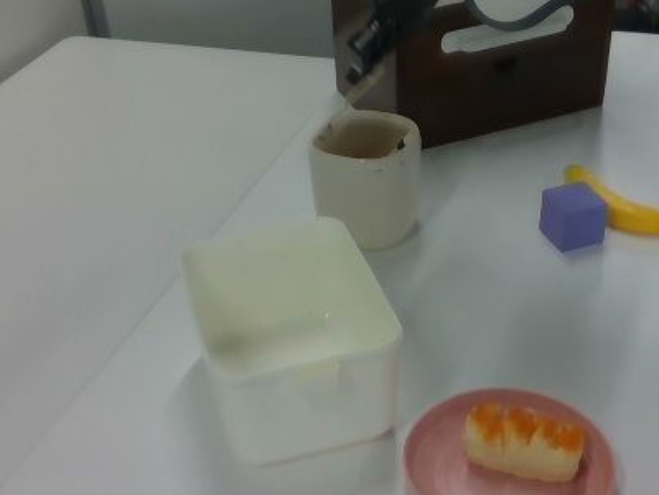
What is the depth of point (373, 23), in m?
1.134
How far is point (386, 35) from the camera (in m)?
1.156
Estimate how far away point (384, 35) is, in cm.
115.1
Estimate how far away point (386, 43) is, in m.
1.163
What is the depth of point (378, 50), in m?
1.177
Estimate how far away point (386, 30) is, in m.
1.141
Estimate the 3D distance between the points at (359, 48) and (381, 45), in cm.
4.5
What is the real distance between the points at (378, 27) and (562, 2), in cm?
25.1
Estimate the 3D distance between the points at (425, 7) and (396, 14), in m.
0.033
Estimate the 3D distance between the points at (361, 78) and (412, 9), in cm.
14.1
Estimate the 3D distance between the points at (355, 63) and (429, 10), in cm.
12.7
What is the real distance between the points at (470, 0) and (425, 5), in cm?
14.0
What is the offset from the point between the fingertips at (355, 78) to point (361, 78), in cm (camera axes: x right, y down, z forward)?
0.8, 0.3, -1.5
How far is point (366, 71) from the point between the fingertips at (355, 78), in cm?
2.8
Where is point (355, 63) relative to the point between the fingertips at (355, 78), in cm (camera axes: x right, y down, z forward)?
-0.1, -1.2, -3.0
